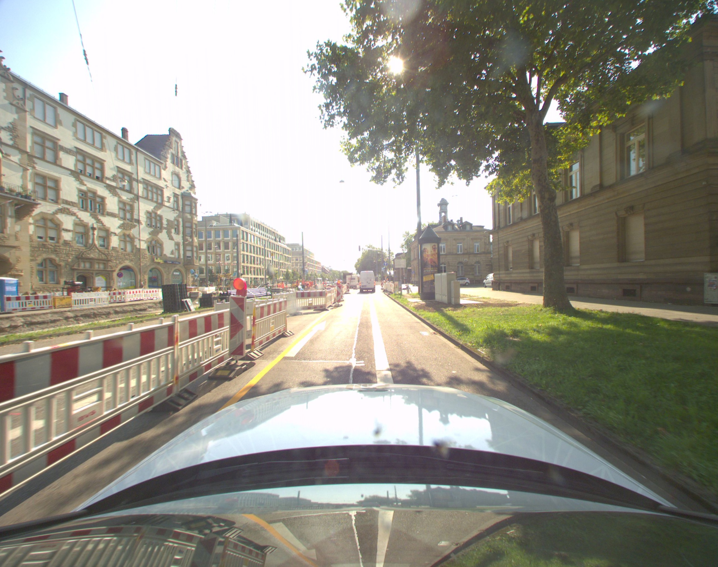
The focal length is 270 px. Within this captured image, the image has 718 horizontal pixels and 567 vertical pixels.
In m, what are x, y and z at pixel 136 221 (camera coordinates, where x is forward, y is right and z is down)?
(33.14, -28.13, -7.38)

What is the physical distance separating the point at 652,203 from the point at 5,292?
35.3 m

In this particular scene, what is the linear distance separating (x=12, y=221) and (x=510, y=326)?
34037 millimetres

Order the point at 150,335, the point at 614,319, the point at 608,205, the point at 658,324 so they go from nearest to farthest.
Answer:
the point at 150,335, the point at 658,324, the point at 614,319, the point at 608,205

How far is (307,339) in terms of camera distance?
7.00 meters

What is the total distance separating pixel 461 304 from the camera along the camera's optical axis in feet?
42.8

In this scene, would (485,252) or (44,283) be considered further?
(485,252)

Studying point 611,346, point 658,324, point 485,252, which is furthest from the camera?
point 485,252

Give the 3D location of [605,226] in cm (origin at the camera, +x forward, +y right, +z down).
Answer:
(1347, 1211, -277)

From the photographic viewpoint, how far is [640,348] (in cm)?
460

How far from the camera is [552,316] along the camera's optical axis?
26.3ft

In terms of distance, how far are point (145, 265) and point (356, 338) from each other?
39.1 metres

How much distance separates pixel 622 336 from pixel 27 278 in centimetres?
3690

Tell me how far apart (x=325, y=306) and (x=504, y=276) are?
1708 centimetres

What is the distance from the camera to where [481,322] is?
801 centimetres

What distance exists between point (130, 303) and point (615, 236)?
110 feet

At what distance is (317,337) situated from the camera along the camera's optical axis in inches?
286

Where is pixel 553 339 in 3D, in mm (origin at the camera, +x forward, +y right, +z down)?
(5587, 3936, 1192)

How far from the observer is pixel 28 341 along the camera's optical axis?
6.78m

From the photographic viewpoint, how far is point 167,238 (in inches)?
1510

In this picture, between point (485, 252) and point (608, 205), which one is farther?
point (485, 252)

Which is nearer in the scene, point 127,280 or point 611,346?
point 611,346

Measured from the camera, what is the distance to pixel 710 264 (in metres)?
9.45
